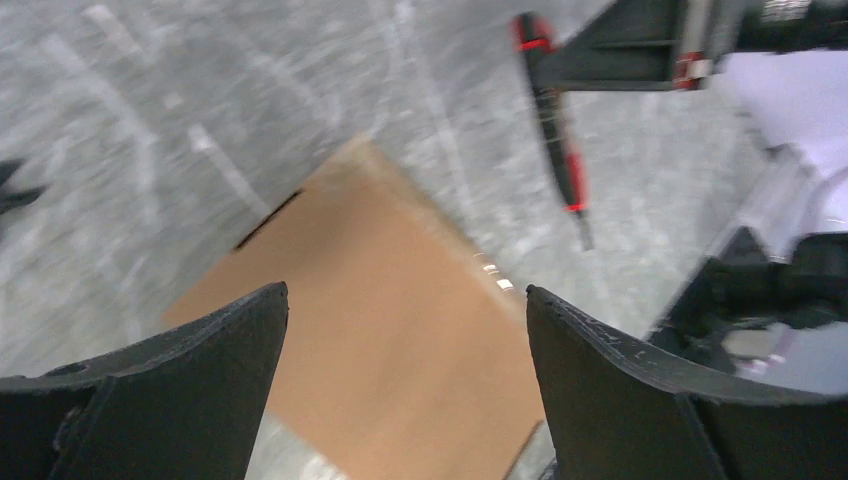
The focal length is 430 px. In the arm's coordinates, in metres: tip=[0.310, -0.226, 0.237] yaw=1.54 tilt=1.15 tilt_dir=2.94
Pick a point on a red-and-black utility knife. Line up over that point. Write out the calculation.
Red-and-black utility knife: pixel (531, 30)
Spot straight below the gripper: (328, 317)
Gap right in the picture ~ 0.100 m
Gap up in the picture ~ 0.178 m
Picture right, in the arm's axes = (cos(yaw), sin(yaw)) = (cos(1.54), sin(1.54)) = (0.031, 1.000)
Picture up, in the arm's axes = (-sin(yaw), cos(yaw)) = (-1.000, 0.031)
Move = gap right * picture right + gap up * picture up = 0.100 * (0.031, 1.000) + 0.178 * (-1.000, 0.031) = (-0.175, 0.106) m
New position = tip + move = (0.310, -0.226) + (-0.175, 0.106) = (0.135, -0.120) m
Length of the move = sqrt((-0.175)**2 + 0.106**2) = 0.205 m
Lined up already (within 0.02 m)? 0.205 >= 0.02, so no
